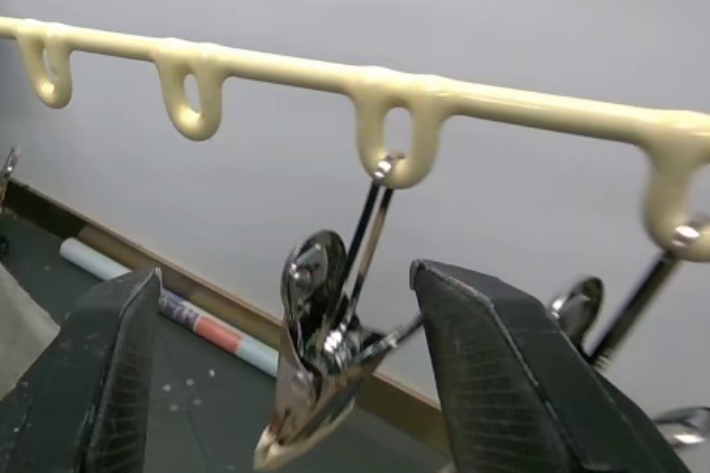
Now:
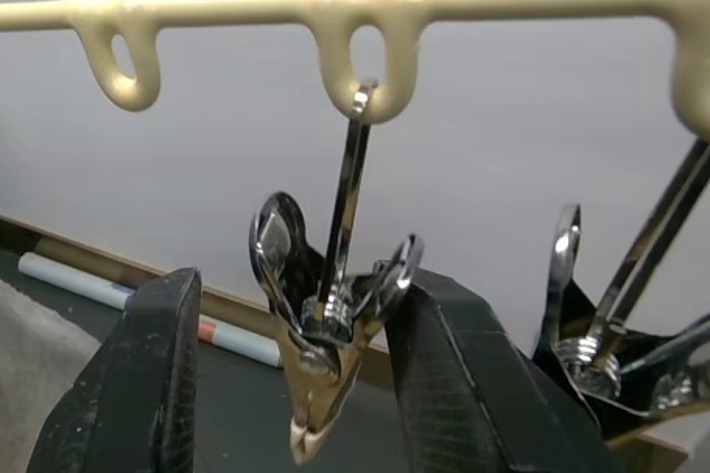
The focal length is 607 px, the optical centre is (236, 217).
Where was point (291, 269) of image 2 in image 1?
[320, 304]
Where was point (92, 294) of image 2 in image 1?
hidden
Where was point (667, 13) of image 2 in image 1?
moved
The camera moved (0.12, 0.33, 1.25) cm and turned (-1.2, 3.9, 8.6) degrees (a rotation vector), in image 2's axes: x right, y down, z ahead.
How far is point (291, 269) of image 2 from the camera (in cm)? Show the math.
In image 1: (320, 304)
Lens distortion: small
Corrected for the turn = (320, 304) rotated by (1.2, -3.9, -8.6) degrees = (289, 280)
Parallax in y = 280 - 269 = 11 px
Pixels from centre = 280 - 217 = 63 px
Depth = (focal length · move down - pixels from centre · move ahead) / parallax = (607 · 0.33 - 63 · 1.25) / 11 = (200.31 - 78.75) / 11 = 121.56 / 11 = 11.1 cm
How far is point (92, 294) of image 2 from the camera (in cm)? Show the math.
In image 1: hidden, so can't triangulate
Depth by eye ≈ 113.9 cm
